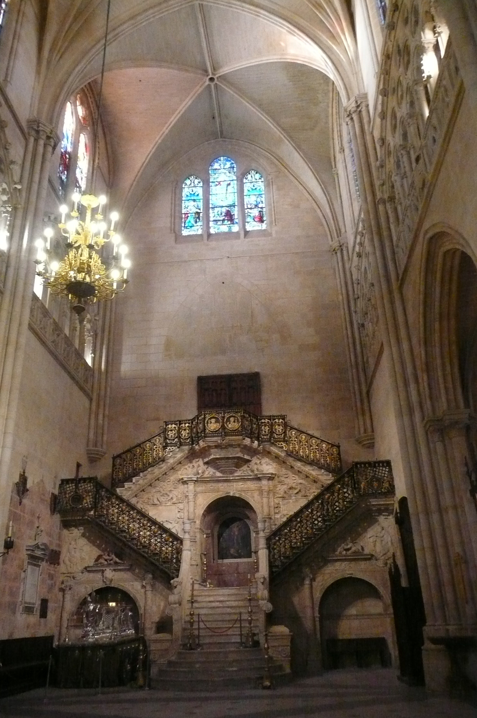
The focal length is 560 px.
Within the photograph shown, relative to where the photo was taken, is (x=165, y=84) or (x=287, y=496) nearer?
(x=287, y=496)

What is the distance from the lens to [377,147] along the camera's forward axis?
11492mm

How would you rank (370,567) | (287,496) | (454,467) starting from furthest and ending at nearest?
(287,496) → (370,567) → (454,467)

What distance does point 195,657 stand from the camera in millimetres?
9414

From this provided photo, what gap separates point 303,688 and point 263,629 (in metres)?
1.44

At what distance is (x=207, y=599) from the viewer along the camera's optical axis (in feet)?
37.9

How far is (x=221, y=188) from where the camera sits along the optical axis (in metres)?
20.2

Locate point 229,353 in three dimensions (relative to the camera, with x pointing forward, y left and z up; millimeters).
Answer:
(17578, 279, 170)

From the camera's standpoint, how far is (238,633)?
10375 millimetres

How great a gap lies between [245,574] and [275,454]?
3026 millimetres

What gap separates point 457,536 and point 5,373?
7919 millimetres

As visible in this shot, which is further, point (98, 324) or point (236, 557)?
point (98, 324)

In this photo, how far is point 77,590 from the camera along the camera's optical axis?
12.4 m

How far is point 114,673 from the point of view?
9.04m

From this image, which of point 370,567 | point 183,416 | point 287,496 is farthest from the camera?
point 183,416

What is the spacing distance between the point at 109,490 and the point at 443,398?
303 inches

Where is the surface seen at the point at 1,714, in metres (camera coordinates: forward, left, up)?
(6.79, 2.85, -4.29)

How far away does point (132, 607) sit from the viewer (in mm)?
12148

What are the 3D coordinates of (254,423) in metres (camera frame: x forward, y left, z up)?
(15.10, -0.44, -1.73)

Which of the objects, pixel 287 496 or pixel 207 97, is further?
pixel 207 97

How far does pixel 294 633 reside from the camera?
36.6 ft

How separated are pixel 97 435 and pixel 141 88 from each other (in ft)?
35.9

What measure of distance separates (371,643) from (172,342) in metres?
10.2
